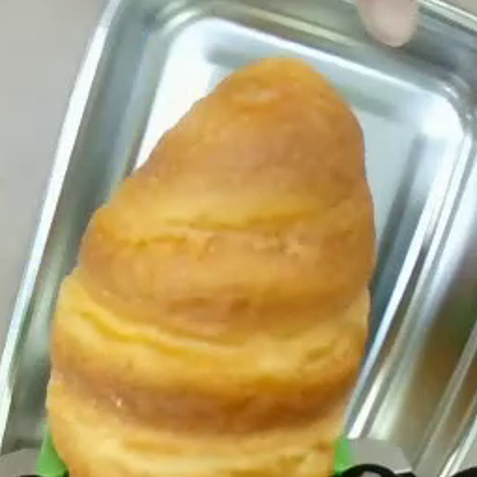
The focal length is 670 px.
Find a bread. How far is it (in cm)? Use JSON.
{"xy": [212, 320], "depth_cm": 10.0}
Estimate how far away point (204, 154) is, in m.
0.102
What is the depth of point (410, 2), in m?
0.136
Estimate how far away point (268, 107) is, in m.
0.101
